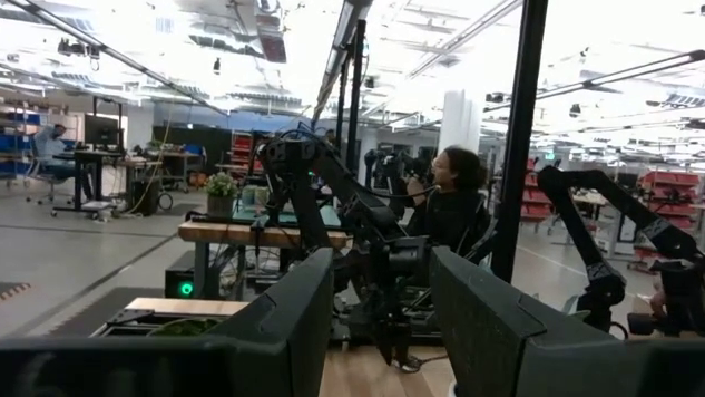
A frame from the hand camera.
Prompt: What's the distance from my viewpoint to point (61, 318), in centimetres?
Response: about 237.8 centimetres

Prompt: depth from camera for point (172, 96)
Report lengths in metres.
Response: about 5.580 metres

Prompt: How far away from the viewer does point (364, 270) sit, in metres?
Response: about 0.605 metres

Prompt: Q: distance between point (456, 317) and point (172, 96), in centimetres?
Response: about 638.3 centimetres

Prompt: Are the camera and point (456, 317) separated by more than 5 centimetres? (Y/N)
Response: Y

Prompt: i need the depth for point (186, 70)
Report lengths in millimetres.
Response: about 5446 millimetres

